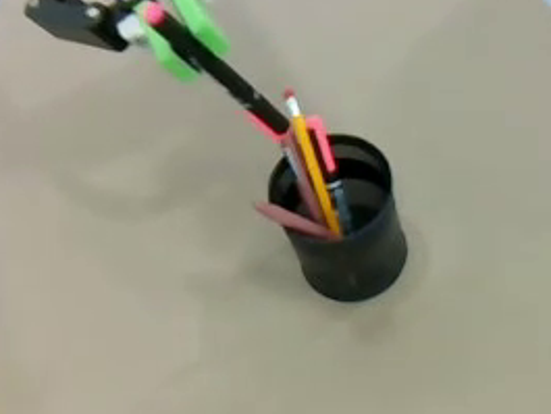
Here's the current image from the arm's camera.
| the yellow-orange stick @ (304, 144) / the dark red-brown stick @ (298, 221) distance (centimetres) | 5.1 |
| pixel (468, 311) / pixel (213, 234) distance (centimetres) | 21.4 |
| pixel (53, 348) / pixel (77, 69) distance (centimetres) | 29.9 |
| pixel (192, 263) / pixel (90, 182) distance (centimetres) | 14.1 |
| measured depth of the yellow-orange stick @ (304, 144) (centimetres) | 49.1 |
| the dark red-brown stick @ (298, 221) or pixel (90, 182) farther away | pixel (90, 182) |
